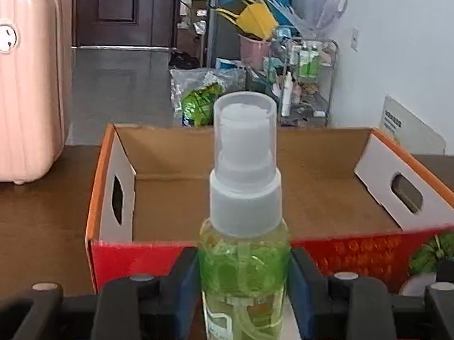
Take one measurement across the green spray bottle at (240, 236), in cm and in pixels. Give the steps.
Actual span ~ 2.6 cm
Endpoints: (200, 236), (288, 236)
Span in the image = 288 - 200 = 88 px
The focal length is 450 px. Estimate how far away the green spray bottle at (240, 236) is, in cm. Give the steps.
Depth = focal length * actual span / span in the image = 450 * 2.6 / 88 = 13.3 cm
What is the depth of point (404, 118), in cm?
144.0
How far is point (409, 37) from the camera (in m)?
1.43
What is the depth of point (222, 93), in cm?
267.7
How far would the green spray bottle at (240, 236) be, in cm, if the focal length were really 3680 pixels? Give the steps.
Depth = focal length * actual span / span in the image = 3680 * 2.6 / 88 = 108.7 cm
